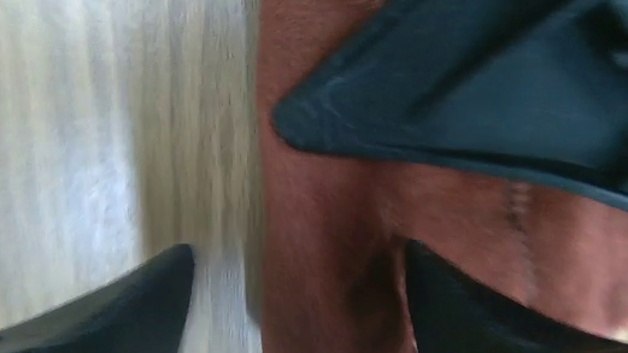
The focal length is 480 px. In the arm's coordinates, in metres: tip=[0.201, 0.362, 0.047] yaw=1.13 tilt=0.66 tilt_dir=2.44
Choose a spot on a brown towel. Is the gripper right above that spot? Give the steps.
Brown towel: at (590, 265)
Where the gripper would land: (297, 253)
Offset right in the picture ≈ 0.109 m
Offset up in the picture ≈ -0.016 m
Picture right, in the arm's axes = (cos(yaw), sin(yaw)) = (cos(1.13), sin(1.13)) = (0.427, 0.904)
Picture up, in the arm's axes = (-sin(yaw), cos(yaw)) = (-0.904, 0.427)
Move = offset right × picture right + offset up × picture up = 0.109 × (0.427, 0.904) + (-0.016) × (-0.904, 0.427) = (0.061, 0.092) m
Goal = tip + move = (0.201, 0.362) + (0.061, 0.092) = (0.262, 0.454) m
Length of the move = √(0.061² + 0.092²) = 0.110 m
Lined up (within 0.02 m)? 0.110 ≥ 0.02, so no
